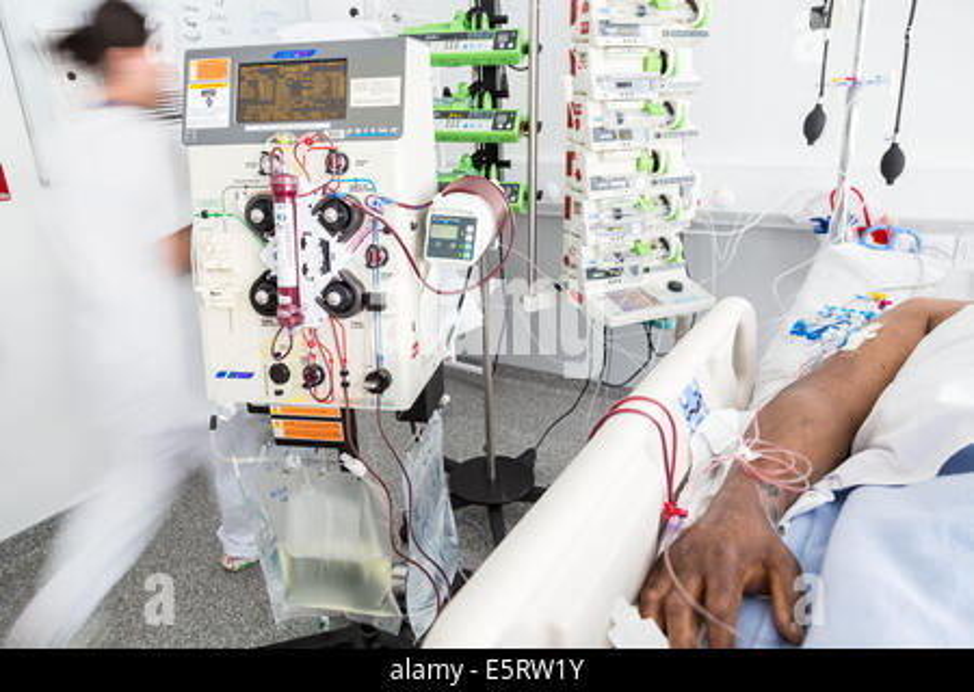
**Question:** Need depth of the white bed rail seen at (602,511) from the camera. Give it in mm. Leave out the unit.
**Answer:** 1063

